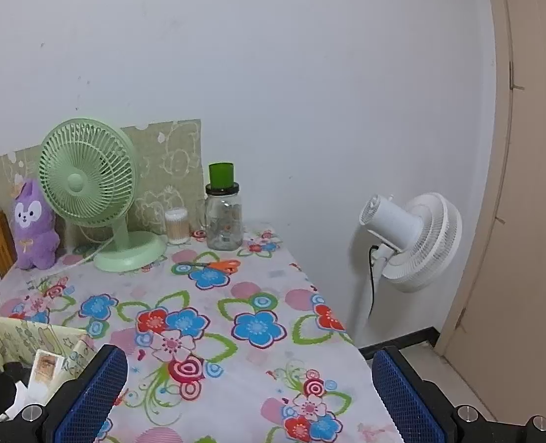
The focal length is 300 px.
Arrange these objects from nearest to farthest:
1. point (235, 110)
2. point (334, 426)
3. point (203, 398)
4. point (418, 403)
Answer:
point (418, 403) → point (334, 426) → point (203, 398) → point (235, 110)

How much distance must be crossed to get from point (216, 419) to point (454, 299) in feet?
4.139

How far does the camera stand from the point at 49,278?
527 millimetres

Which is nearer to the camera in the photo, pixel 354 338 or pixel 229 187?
pixel 229 187

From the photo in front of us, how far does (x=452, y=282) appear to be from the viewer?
1.152 metres

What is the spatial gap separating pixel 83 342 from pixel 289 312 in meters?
0.311

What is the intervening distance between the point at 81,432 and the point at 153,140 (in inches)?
27.39

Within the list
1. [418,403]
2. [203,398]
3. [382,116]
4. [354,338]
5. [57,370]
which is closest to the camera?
[418,403]

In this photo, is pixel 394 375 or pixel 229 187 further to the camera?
pixel 229 187

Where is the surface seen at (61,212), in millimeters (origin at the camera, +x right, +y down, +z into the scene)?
(-404, -31, 485)

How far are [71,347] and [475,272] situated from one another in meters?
1.335

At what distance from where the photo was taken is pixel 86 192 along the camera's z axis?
45.7 cm

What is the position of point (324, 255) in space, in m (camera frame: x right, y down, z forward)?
(0.157, 0.100, 0.918)

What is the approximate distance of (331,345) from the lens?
39.7 cm

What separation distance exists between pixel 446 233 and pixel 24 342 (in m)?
0.845

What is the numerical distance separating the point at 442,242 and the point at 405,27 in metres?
0.631

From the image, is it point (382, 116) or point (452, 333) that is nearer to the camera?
point (382, 116)

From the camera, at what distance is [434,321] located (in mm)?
1265

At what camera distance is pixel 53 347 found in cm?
27.1

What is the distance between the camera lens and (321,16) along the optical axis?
2.136 ft

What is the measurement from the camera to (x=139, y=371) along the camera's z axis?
1.092 feet

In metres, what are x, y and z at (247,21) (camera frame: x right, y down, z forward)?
(-0.048, -0.487, 0.616)

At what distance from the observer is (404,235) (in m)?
0.736
